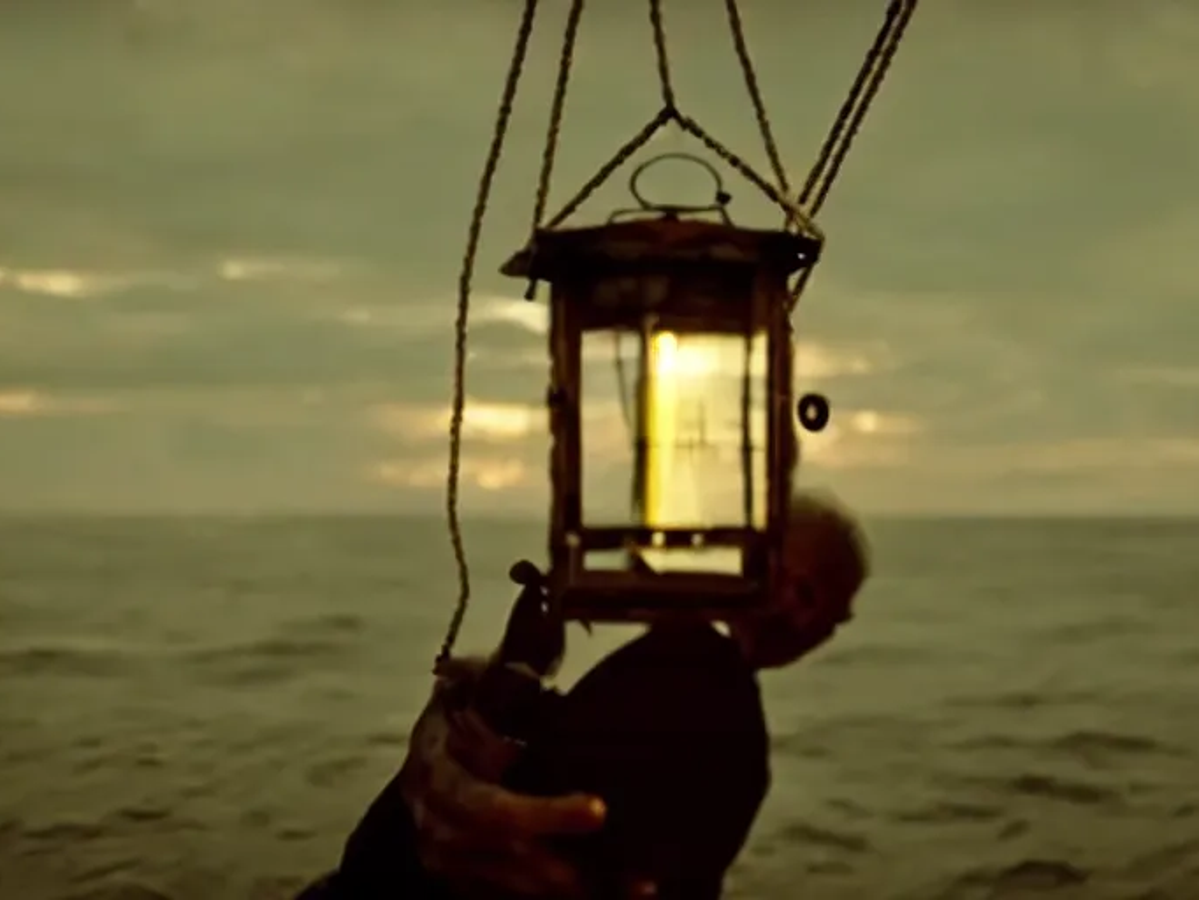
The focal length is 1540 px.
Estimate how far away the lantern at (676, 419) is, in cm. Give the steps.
Edges: (654, 217), (654, 619)
True size ~ 37.0 cm
Size in the image = 619 - 217 = 402 px
Distance = focal length * true size / size in the image = 1540 * 37.0 / 402 = 141.7 cm
